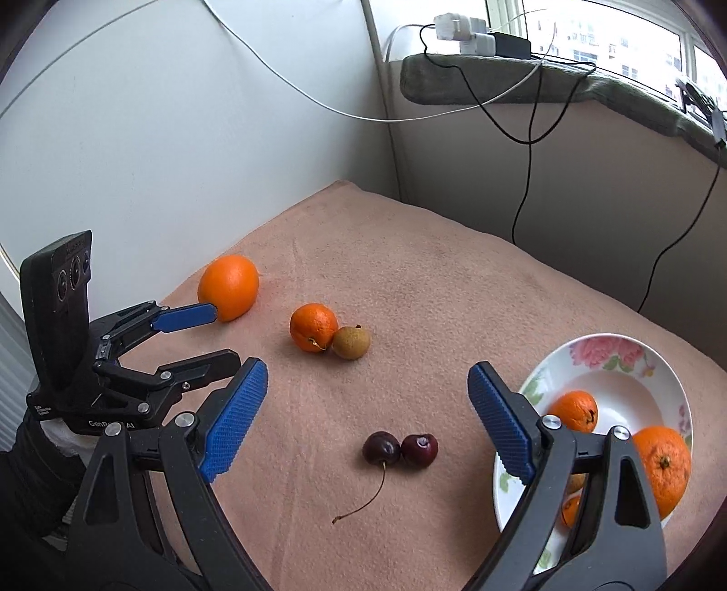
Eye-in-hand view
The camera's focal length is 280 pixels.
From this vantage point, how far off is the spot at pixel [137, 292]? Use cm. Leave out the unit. 27.8
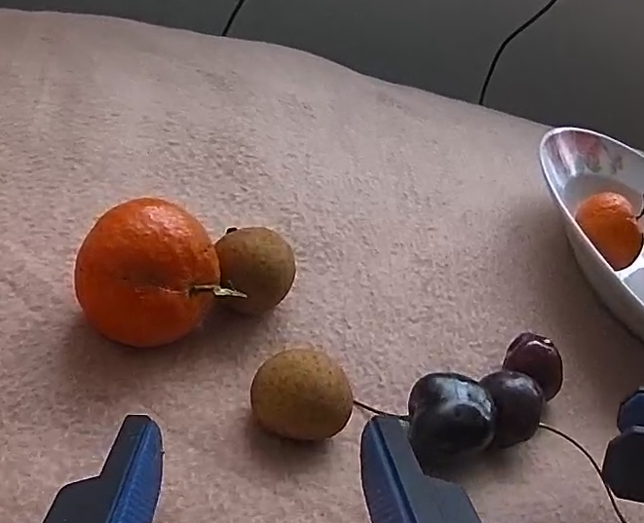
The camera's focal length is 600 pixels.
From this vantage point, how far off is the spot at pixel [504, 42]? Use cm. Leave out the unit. 49.6
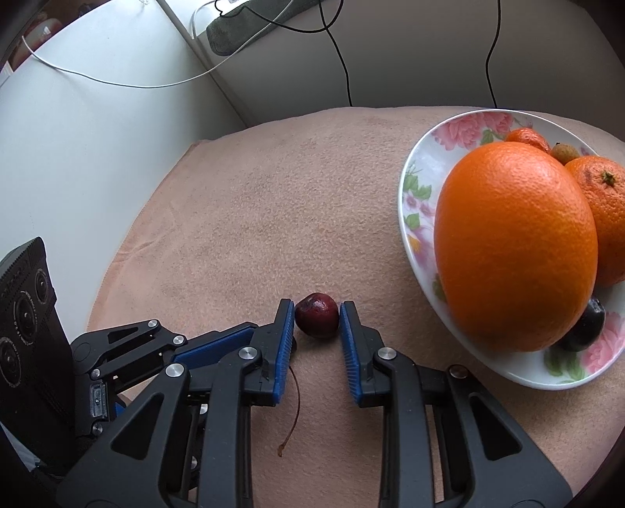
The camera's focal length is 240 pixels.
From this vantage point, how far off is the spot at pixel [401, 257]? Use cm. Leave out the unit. 13.2
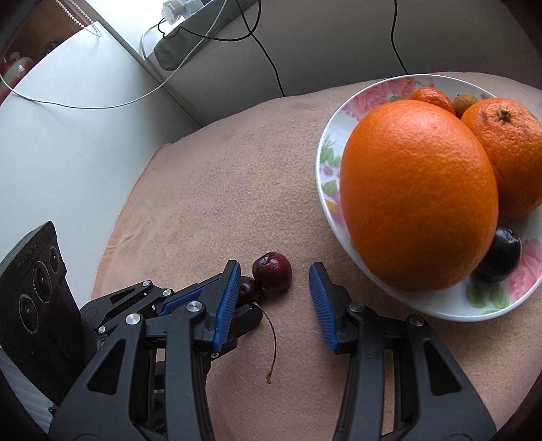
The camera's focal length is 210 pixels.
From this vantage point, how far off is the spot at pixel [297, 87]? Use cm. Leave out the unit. 34.4
